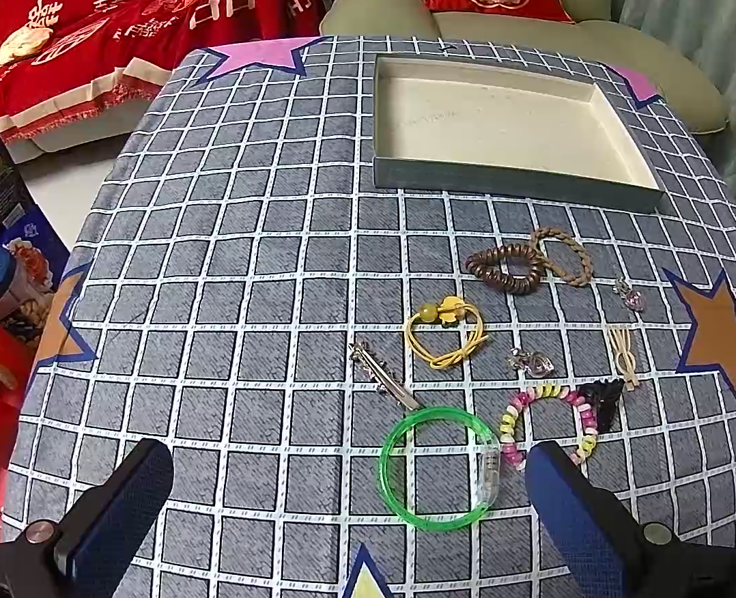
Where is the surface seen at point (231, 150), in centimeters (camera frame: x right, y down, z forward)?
(-13.6, -15.1, 39.2)

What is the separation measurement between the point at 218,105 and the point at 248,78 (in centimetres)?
6.6

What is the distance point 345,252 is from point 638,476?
0.891 ft

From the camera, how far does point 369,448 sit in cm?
24.4

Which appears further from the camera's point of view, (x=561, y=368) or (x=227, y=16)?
(x=227, y=16)

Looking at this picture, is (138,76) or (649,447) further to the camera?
(138,76)

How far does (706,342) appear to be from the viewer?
0.920ft

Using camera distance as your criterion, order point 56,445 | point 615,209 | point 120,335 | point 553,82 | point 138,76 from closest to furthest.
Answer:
point 56,445 → point 120,335 → point 615,209 → point 553,82 → point 138,76

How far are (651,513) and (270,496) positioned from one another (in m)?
0.26

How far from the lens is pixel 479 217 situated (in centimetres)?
34.2

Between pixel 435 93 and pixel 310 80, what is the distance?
15.1 centimetres

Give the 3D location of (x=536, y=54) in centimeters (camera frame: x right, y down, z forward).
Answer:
(26.0, -37.5, 52.9)

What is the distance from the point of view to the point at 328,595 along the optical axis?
196mm

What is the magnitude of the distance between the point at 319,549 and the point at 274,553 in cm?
2.7

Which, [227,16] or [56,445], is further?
[227,16]

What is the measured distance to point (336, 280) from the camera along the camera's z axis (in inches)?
12.06

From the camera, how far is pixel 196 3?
75.7 centimetres

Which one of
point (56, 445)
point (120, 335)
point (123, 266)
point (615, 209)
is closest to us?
point (56, 445)

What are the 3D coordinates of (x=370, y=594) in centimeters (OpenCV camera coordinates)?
(0.3, 16.8, 19.7)

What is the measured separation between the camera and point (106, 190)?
1.197 ft

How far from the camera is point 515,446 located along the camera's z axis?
0.24 meters

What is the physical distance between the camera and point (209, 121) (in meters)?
0.42

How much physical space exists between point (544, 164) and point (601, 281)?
13.7 cm
